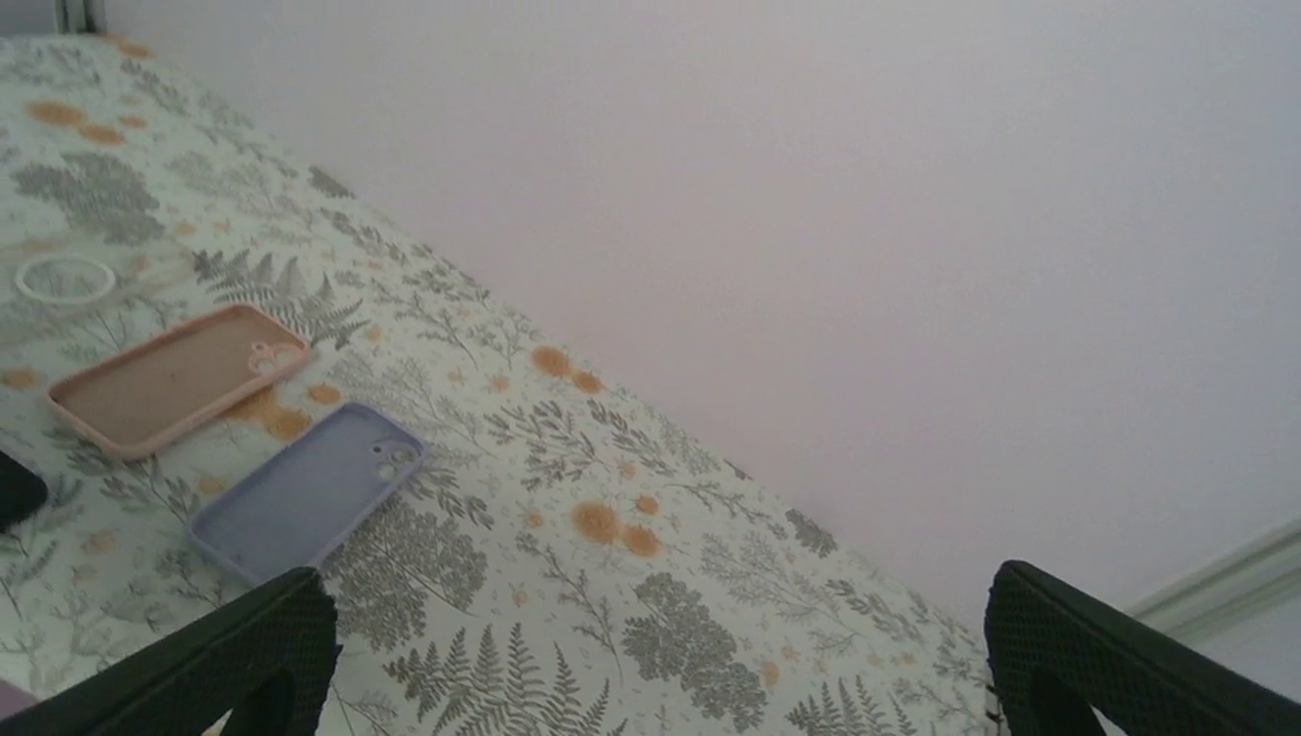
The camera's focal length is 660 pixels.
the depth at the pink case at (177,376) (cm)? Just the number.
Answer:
45.8
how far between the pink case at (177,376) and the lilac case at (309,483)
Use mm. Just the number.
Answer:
123
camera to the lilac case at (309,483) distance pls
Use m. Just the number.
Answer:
0.450
